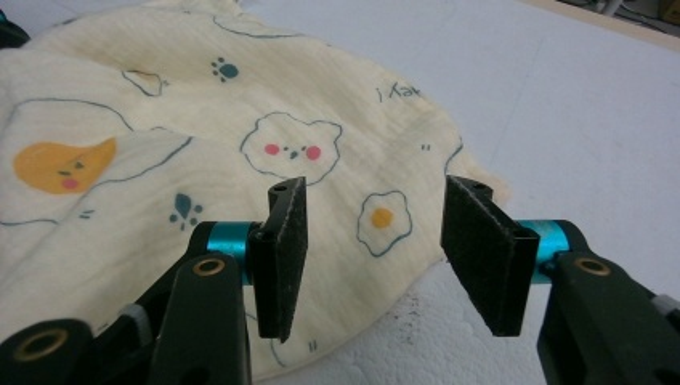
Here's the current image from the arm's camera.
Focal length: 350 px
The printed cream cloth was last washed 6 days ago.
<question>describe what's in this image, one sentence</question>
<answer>A black gripper with two jaws is held over a cream cloth printed with cartoon faces, paw prints and egg-like shapes, lying on a pale surface.</answer>
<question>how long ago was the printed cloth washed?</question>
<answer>6 days ago</answer>
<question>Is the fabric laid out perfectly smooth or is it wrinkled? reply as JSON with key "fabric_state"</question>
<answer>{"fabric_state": "wrinkled"}</answer>
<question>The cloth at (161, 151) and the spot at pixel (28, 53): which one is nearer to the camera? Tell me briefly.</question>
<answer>The cloth at (161, 151).</answer>
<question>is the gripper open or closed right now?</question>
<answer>The gripper is open.</answer>
